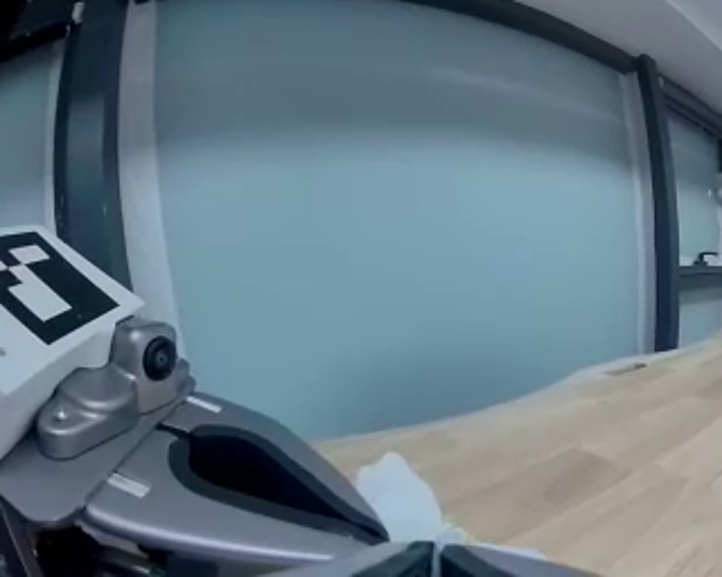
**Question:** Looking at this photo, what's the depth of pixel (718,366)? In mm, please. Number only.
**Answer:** 448

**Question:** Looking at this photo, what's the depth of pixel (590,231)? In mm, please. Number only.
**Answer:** 1023

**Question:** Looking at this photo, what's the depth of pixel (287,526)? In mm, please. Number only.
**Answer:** 99

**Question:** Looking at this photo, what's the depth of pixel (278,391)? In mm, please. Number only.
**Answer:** 798

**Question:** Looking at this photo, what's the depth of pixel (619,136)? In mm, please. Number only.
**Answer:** 1069

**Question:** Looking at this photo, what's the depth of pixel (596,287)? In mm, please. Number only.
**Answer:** 1033

